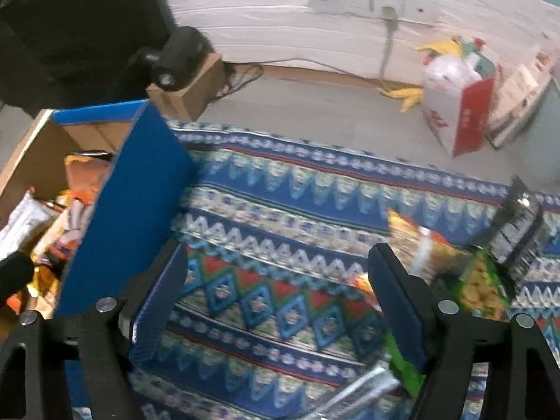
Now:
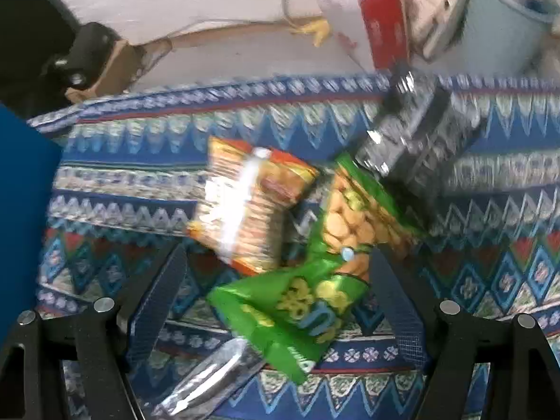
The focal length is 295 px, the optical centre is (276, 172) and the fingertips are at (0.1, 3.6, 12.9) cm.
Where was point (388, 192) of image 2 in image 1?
[497, 274]
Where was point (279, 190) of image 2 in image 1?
[438, 263]
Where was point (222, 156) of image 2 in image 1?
[404, 230]
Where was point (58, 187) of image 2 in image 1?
[199, 207]
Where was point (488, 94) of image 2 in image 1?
out of view
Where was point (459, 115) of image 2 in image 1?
[547, 228]
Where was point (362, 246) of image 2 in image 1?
[487, 309]
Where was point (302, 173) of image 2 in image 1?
[452, 252]
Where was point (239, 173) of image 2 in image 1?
[418, 247]
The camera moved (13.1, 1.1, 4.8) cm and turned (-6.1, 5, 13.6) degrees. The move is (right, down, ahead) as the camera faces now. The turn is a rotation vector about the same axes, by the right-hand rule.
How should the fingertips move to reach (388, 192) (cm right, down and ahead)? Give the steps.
Same point in image 1: (497, 274)
Lens distortion: too large to triangulate
Depth: about 17.9 cm
Right of the camera: about 7.2 cm
Down from the camera: about 1.3 cm
Offset = (right, down, depth) - fingertips = (7.2, 1.3, 17.9) - (0.1, 3.6, 12.9) = (7.1, -2.3, 5.0) cm
Between the fingers? no
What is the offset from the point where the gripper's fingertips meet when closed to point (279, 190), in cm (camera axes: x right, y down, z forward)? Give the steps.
Same point in image 1: (438, 263)
Lens distortion: too large to triangulate
Depth: about 18.9 cm
Right of the camera = (x - centre x) * depth / focal length = (279 - 276) * 18.9 / 295 = 0.2 cm
Down from the camera = (y - centre y) * depth / focal length = (190 - 172) * 18.9 / 295 = 1.2 cm
Offset = (right, down, depth) - fingertips = (0.2, 1.2, 18.9) - (0.1, 3.6, 12.9) = (0.1, -2.4, 6.0) cm
Between the fingers? no
